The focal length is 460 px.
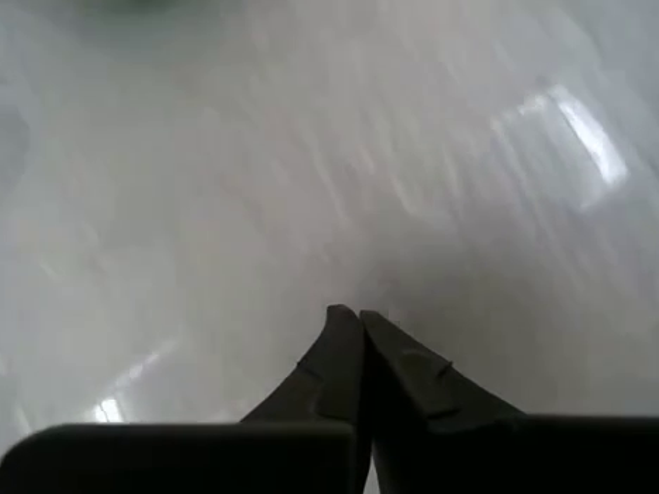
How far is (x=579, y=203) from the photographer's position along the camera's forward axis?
0.100 meters

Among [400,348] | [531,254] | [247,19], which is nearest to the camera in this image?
[400,348]

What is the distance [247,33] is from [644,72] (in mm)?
97

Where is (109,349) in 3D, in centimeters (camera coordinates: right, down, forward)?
(-7.0, 3.3, 14.2)

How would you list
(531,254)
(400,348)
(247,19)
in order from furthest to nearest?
1. (247,19)
2. (531,254)
3. (400,348)

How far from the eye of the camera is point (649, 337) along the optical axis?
96mm

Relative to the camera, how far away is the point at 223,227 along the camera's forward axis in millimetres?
129

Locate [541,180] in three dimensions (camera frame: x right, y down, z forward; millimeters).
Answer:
(47, -15, 103)

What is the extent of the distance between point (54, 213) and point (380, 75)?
0.117 meters

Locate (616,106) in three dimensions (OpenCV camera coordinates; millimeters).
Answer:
(61, -30, 98)

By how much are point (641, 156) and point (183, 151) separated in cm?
11.5

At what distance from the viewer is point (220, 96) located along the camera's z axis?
0.130m

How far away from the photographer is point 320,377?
7.0cm

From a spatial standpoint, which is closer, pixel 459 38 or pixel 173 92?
pixel 459 38

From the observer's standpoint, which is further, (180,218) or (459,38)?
(180,218)

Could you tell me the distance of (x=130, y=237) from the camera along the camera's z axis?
140 millimetres

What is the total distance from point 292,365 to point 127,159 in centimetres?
8.2

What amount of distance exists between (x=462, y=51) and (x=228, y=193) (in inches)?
2.78

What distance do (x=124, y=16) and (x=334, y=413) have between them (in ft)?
0.465

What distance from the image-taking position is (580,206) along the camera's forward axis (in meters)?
0.100

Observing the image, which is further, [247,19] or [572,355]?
[247,19]

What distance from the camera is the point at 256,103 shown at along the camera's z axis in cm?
12.6

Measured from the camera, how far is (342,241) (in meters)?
0.117
